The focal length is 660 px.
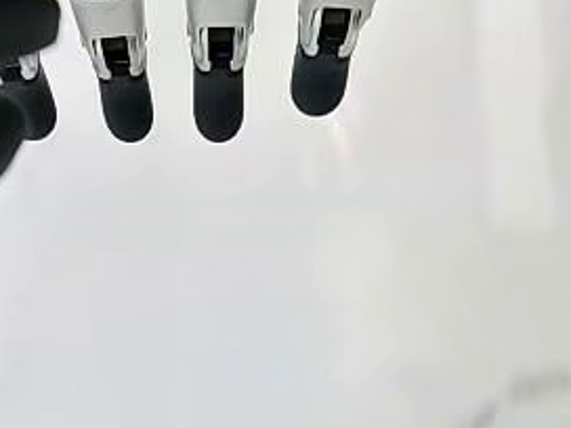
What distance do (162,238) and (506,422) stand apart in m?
0.32

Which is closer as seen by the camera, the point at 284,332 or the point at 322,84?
the point at 322,84

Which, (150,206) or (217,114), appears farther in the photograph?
(150,206)

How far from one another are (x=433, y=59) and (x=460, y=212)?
13.8 cm

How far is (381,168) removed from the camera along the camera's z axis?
0.57 meters

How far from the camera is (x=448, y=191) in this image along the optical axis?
0.56m

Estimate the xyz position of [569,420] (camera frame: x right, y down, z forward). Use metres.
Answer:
(0.193, 0.143, 0.492)

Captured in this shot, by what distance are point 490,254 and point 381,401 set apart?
0.461 ft

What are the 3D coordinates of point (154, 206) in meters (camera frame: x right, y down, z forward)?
(-0.125, -0.007, 0.615)

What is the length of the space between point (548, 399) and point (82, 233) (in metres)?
0.41

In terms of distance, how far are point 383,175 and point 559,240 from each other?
139 mm

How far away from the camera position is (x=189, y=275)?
1.929ft

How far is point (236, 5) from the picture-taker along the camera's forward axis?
14.9 centimetres

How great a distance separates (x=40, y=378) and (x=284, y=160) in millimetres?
302

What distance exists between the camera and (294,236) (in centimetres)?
57.6

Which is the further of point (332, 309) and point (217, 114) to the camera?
point (332, 309)

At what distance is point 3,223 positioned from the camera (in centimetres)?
64.8

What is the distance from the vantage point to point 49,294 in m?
0.61

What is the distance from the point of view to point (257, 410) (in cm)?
54.3

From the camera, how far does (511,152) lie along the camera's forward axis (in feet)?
1.82

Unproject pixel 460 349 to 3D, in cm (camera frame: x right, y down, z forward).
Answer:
(12.9, 10.1, 52.1)
